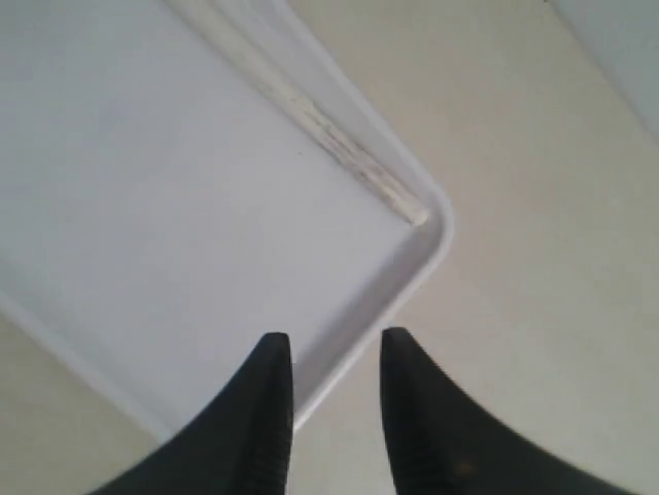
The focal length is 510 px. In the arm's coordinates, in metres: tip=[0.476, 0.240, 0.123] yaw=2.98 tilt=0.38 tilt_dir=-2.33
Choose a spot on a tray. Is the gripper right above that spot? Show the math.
Tray: pixel (179, 226)
Spot straight below the gripper: (261, 276)
Gap right in the image ≈ -0.043 m
Gap up in the image ≈ 0.026 m
Image right, in the arm's axes = (cos(yaw), sin(yaw)) = (cos(2.98), sin(2.98)) = (-0.987, 0.161)
Image up, in the arm's axes = (-sin(yaw), cos(yaw)) = (-0.161, -0.987)
Move = gap right · image right + gap up · image up = -0.043 · (-0.987, 0.161) + 0.026 · (-0.161, -0.987) = (0.038, -0.033) m
New position = tip + move = (0.476, 0.240) + (0.038, -0.033) = (0.514, 0.207) m
Distance to move = √(0.038² + (-0.033)²) = 0.050 m
Lined up (within 0.02 m)? 0.050 ≥ 0.02, so no
